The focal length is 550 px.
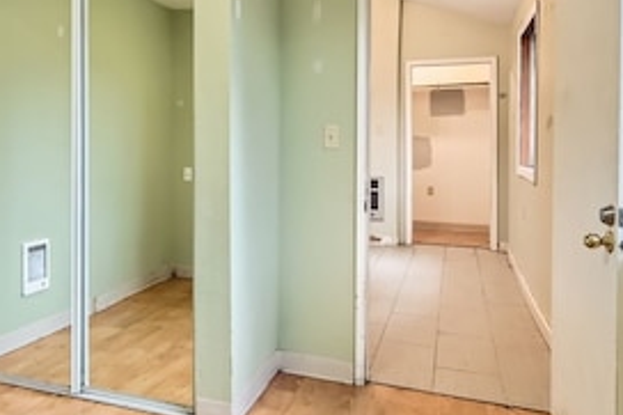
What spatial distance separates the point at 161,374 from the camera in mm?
2764

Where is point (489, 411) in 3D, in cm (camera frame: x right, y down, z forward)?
(74, 90, 279)

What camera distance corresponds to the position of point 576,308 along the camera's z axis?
2.26 metres

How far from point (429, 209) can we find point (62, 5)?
728cm

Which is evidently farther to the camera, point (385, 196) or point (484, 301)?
point (385, 196)

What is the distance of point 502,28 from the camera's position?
6810 millimetres

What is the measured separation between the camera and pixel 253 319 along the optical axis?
8.58 ft

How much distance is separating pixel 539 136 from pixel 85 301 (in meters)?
3.26

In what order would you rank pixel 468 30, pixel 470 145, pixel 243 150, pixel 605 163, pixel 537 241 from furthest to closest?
pixel 470 145, pixel 468 30, pixel 537 241, pixel 243 150, pixel 605 163

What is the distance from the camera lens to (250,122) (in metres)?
2.49

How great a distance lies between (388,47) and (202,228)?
509 cm

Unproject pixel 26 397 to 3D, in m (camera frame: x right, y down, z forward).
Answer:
(-1.37, 0.90, 2.48)

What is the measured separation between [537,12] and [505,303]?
7.19ft

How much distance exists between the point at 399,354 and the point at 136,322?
1557 mm

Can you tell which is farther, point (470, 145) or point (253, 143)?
point (470, 145)

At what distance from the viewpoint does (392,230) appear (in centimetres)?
714

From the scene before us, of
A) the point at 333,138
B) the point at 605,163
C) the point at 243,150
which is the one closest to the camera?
the point at 605,163

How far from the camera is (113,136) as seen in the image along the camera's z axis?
3.04 meters

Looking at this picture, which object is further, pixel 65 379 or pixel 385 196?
pixel 385 196

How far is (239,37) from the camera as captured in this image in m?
2.30

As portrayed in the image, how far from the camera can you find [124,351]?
9.75 ft

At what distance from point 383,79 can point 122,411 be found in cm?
534

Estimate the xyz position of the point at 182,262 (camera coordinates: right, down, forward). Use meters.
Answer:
(-0.82, 0.32, 3.28)
